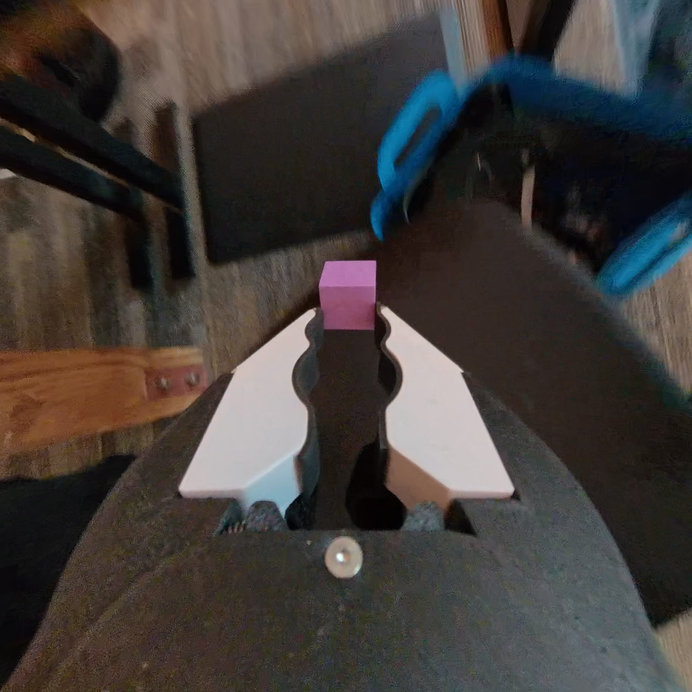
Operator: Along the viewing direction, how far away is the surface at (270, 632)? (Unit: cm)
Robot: about 4.3 cm
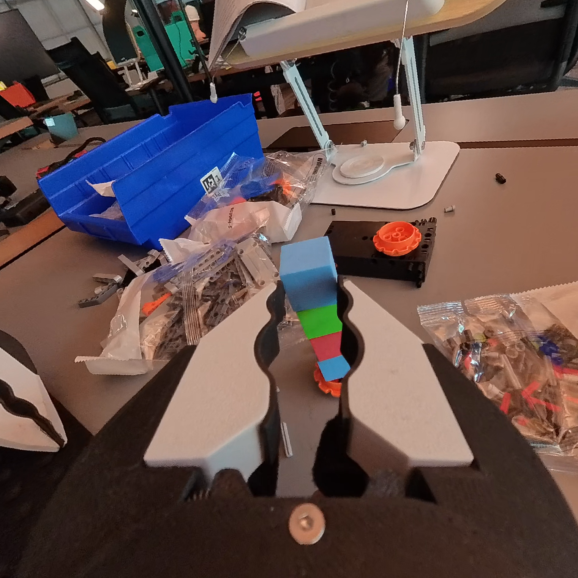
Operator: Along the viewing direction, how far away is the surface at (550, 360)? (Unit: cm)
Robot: about 17.8 cm
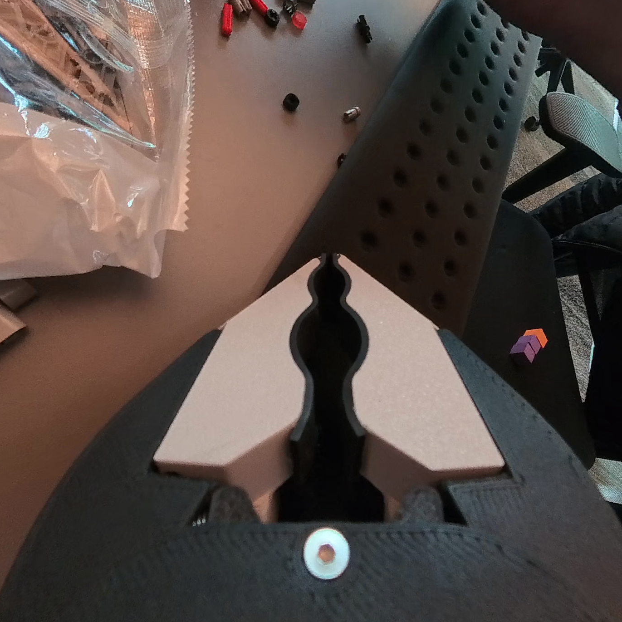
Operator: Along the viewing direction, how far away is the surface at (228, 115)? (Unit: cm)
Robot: about 16.8 cm
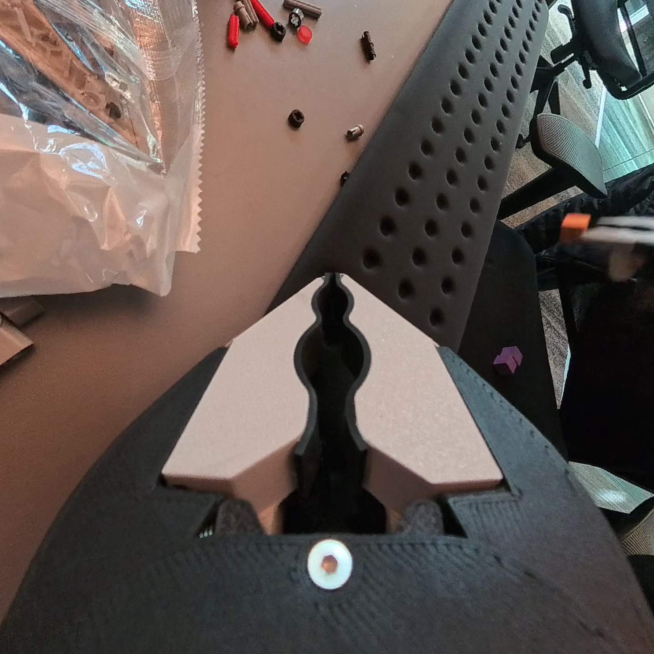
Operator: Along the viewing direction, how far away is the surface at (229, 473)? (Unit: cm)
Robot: about 6.6 cm
